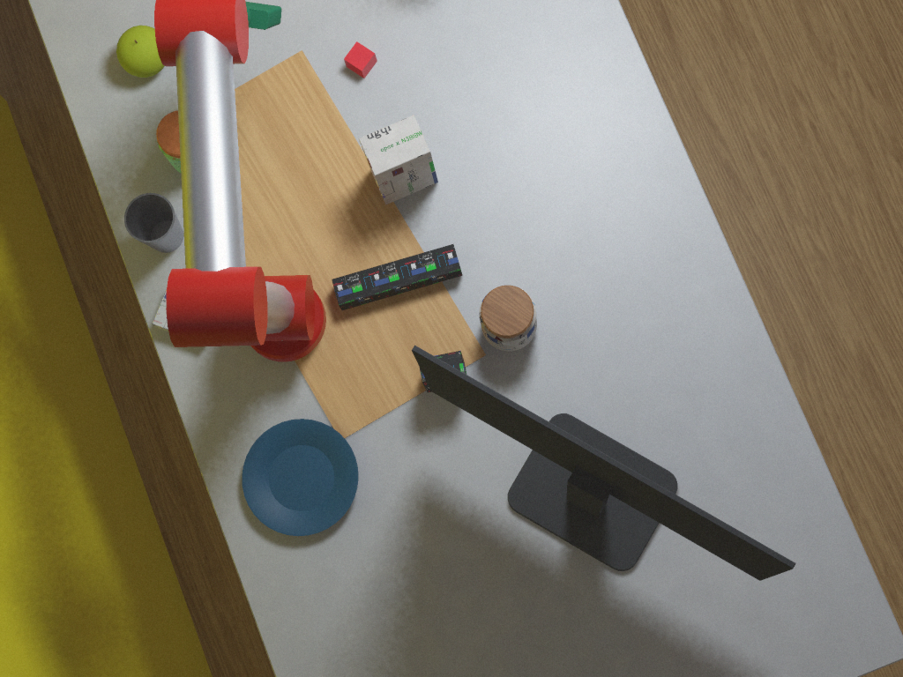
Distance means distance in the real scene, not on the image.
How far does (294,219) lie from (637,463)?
2.163 ft

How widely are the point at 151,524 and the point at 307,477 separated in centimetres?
85.5

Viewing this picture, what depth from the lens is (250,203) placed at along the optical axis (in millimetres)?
2613

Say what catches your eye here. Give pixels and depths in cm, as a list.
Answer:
- cup [153, 222]: 260.4 cm
- box [397, 277]: 253.3 cm

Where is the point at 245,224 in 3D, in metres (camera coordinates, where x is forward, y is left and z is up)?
(2.607, 0.326, 0.181)

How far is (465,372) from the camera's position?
2447 mm

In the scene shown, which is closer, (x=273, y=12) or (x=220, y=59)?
(x=220, y=59)

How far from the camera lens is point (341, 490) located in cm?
250.7

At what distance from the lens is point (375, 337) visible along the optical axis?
8.396 feet

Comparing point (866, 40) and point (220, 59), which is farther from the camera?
point (866, 40)

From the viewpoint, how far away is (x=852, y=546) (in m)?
2.456

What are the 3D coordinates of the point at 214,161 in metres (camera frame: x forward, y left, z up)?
(2.099, 0.302, 0.225)

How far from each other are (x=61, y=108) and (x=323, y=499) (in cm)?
139.9

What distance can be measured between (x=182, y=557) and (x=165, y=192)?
970mm

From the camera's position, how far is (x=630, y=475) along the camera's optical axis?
2022 mm

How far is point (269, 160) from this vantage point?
2.624m

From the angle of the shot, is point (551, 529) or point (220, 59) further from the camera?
point (551, 529)

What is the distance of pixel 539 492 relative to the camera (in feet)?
8.171
